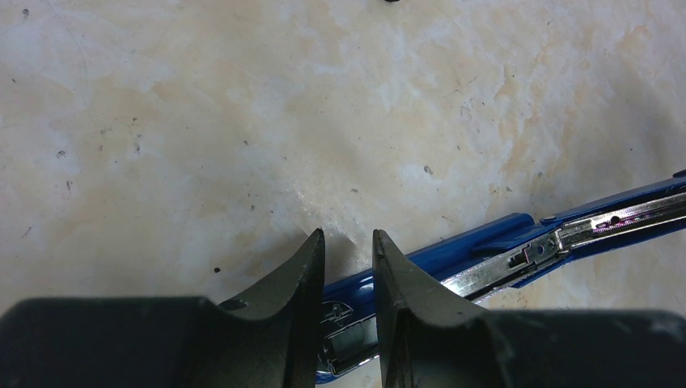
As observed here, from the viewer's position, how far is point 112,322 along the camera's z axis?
0.106 feet

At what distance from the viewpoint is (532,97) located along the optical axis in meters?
0.225

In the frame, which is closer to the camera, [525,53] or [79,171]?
[79,171]

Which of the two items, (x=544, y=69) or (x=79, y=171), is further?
(x=544, y=69)

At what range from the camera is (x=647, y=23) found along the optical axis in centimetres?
29.2

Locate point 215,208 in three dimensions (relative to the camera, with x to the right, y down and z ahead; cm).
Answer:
(-5.5, 0.6, 14.4)

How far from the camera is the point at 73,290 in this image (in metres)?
0.122

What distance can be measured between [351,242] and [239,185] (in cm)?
5.7

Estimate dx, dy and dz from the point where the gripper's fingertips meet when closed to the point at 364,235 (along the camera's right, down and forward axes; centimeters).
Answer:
(0.7, 0.0, 1.8)

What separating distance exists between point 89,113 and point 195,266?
71mm

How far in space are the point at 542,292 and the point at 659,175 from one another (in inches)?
6.21

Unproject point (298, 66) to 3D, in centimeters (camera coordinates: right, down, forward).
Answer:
(-2.4, -6.1, 16.8)

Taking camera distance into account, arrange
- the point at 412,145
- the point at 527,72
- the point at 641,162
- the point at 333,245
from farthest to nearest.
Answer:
the point at 641,162
the point at 527,72
the point at 412,145
the point at 333,245

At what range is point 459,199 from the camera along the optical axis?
0.627ft

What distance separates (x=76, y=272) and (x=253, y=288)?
0.083m

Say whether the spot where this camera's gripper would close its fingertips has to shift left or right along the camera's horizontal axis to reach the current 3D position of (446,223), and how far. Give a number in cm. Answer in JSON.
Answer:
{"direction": "right", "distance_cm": 5.2}

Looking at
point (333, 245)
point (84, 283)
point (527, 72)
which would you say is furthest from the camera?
point (527, 72)

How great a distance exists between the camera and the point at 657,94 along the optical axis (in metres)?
0.281

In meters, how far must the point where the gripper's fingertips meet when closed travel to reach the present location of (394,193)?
0.041

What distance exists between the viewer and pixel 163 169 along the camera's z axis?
0.139 metres

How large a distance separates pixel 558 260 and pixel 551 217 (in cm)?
2.3

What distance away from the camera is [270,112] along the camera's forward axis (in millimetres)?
159

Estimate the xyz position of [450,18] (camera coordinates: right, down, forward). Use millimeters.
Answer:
(62, -106, 209)

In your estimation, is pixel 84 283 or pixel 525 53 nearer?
pixel 84 283

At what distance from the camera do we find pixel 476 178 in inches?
7.79

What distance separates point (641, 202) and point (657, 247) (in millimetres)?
135

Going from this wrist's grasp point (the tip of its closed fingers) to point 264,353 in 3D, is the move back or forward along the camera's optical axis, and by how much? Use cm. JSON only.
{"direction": "back", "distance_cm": 9.8}
